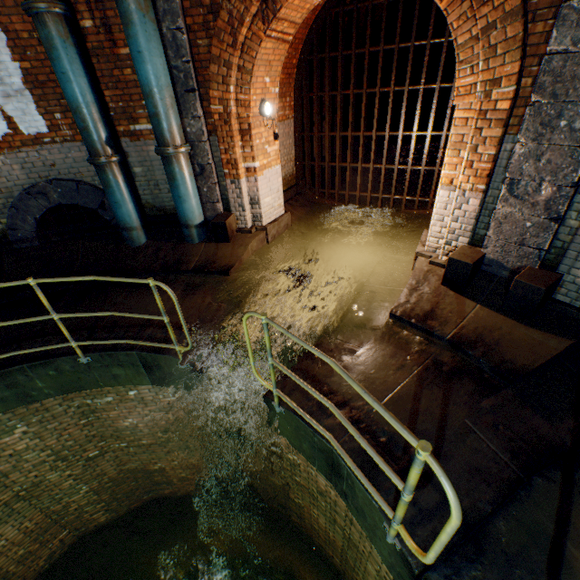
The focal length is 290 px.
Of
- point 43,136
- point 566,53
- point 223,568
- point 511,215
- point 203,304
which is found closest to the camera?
point 566,53

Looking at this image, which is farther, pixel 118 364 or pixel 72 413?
pixel 72 413

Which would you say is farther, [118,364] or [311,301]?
[311,301]

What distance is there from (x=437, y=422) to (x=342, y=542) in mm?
3542

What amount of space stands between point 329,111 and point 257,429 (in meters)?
7.26

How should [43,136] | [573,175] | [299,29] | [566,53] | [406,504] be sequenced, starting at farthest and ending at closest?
[299,29] > [43,136] > [573,175] > [566,53] > [406,504]

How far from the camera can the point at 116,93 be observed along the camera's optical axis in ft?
16.9

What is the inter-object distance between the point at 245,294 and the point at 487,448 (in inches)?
147

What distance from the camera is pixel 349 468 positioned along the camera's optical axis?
99.9 inches

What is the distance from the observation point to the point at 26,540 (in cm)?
553

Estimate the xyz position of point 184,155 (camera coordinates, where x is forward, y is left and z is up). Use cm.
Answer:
(525, 191, 244)

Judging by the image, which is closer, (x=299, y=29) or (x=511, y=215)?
(x=511, y=215)

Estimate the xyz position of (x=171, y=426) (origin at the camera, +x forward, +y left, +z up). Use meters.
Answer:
(5.44, 2.22, -2.56)

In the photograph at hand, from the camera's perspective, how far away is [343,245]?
6.58m

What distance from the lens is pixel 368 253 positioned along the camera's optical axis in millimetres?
6184

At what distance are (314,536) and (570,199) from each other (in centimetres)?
721

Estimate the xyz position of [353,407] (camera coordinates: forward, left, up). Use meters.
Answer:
(3.01, -0.66, -1.22)

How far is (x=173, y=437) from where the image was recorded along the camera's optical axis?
18.5 feet

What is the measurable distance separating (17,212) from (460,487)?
808 cm

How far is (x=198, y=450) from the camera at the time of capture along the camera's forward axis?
5988 mm

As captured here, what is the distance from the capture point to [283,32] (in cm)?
466

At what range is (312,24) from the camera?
247 inches

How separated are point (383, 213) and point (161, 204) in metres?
5.44
